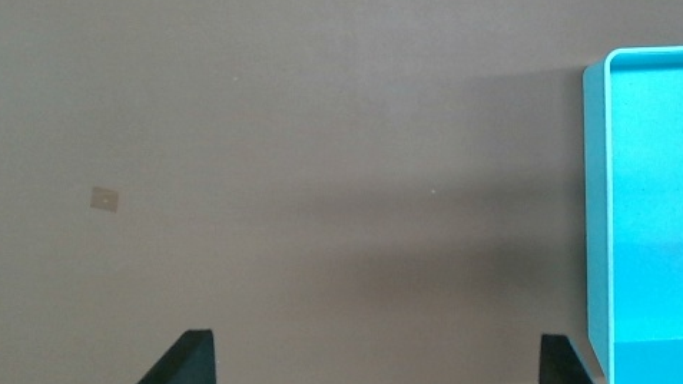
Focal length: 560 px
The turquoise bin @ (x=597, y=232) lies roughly forty-two centimetres from the fingertips.
